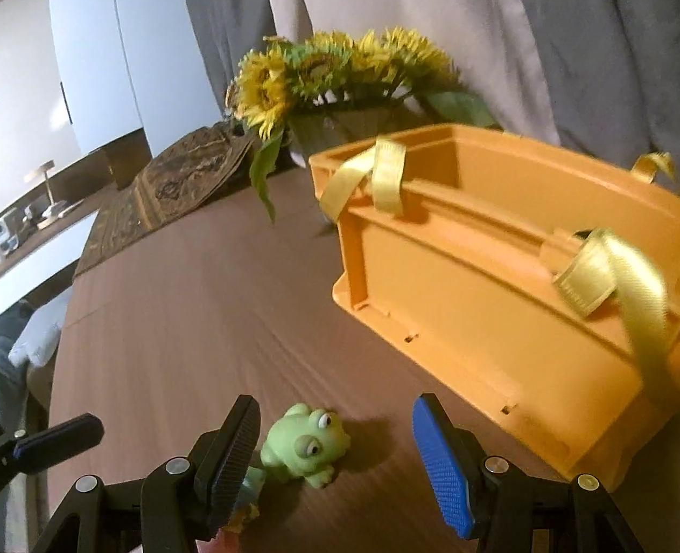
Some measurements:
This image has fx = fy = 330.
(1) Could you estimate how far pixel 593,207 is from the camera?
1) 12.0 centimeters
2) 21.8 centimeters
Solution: 2
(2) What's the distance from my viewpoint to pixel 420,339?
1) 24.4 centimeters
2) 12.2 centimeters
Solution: 1
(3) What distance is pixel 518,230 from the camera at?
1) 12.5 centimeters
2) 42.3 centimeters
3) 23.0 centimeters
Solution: 1
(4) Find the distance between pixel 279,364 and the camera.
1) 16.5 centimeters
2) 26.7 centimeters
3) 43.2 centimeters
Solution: 2
